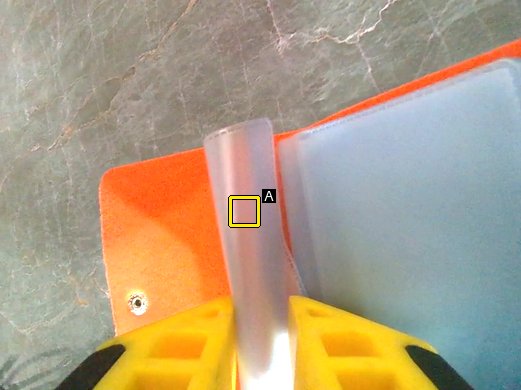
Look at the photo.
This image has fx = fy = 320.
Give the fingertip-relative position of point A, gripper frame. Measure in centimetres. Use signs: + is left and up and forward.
0.5, 3.2, 0.3
